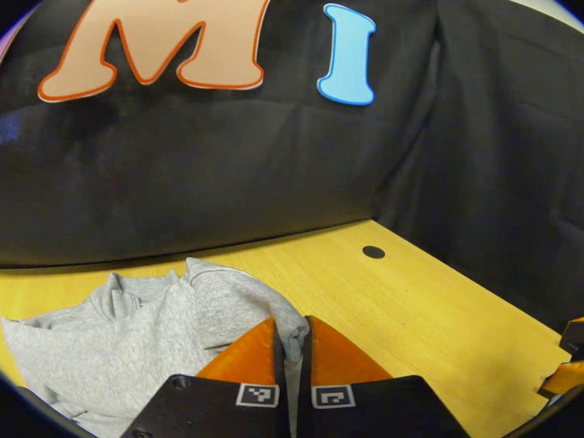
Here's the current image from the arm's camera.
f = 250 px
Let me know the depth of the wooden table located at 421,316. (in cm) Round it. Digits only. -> 34
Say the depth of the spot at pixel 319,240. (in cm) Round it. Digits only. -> 54
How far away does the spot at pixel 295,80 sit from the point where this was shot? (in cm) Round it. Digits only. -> 36
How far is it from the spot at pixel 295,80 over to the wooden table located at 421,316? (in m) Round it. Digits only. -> 0.50
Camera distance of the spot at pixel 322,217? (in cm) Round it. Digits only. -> 53
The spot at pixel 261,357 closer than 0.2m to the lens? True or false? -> True
